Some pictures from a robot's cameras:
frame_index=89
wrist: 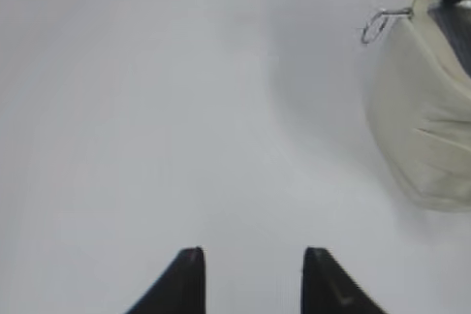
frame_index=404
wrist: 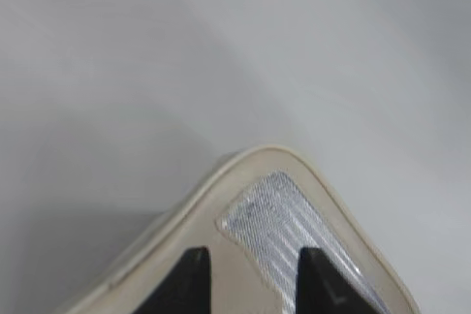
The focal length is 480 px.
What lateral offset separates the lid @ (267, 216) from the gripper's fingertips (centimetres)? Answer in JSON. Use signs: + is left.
{"left_cm": -0.8}
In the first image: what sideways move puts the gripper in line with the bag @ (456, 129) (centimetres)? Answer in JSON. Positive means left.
{"left_cm": -15.4}
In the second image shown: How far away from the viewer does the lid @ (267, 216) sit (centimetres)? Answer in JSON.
{"answer_cm": 22.7}
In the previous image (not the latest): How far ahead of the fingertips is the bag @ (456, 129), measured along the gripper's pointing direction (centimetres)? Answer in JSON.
{"answer_cm": 24.0}
